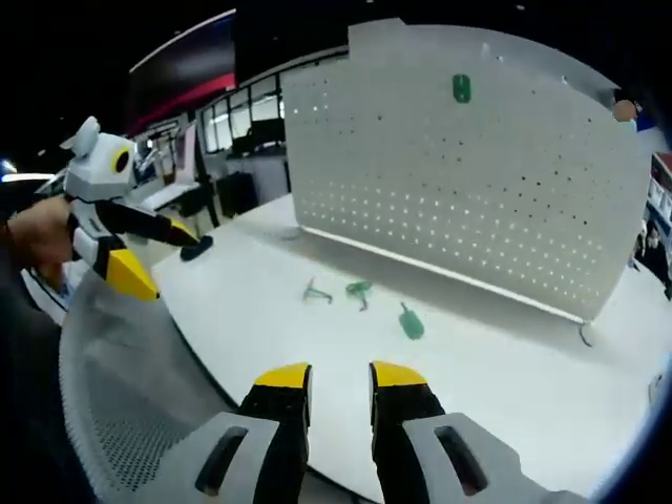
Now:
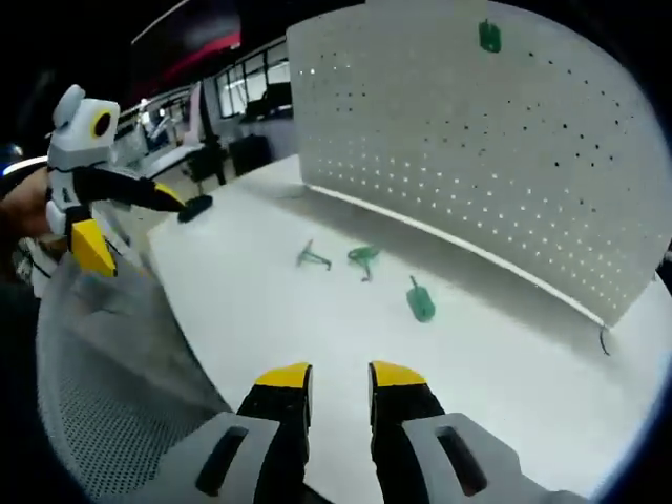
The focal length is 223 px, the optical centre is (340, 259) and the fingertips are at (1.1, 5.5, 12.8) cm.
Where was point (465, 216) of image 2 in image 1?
[444, 248]
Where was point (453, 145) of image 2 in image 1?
[430, 187]
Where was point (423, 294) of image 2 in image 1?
[412, 316]
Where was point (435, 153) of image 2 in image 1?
[415, 194]
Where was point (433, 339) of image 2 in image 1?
[424, 354]
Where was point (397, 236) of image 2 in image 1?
[387, 271]
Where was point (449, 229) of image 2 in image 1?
[432, 261]
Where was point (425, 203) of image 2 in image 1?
[409, 239]
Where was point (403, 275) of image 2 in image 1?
[394, 302]
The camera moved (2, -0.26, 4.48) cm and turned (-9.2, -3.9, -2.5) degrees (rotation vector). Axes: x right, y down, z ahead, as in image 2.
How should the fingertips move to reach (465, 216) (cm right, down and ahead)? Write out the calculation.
Match in image 1: (444, 248)
Lens distortion: too large to triangulate
Depth by eye ≈ 28.2 cm
Right of the camera ≈ 18.2 cm
Down from the camera ≈ -6.2 cm
From the fingertips = (right, down, depth) - fingertips = (18.2, -6.2, 28.2) - (1.1, 5.5, 12.8) = (17.1, -11.7, 15.4) cm
Would closing now pinch that exact spot? no
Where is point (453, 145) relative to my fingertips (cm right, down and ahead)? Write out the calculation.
Match in image 1: (430, 187)
Lens distortion: too large to triangulate
Depth by eye ≈ 23.5 cm
Right of the camera ≈ 14.7 cm
Down from the camera ≈ -14.9 cm
From the fingertips = (right, down, depth) - fingertips = (14.7, -14.9, 23.5) - (1.1, 5.5, 12.8) = (13.6, -20.4, 10.7) cm
Would closing now pinch that exact spot? no
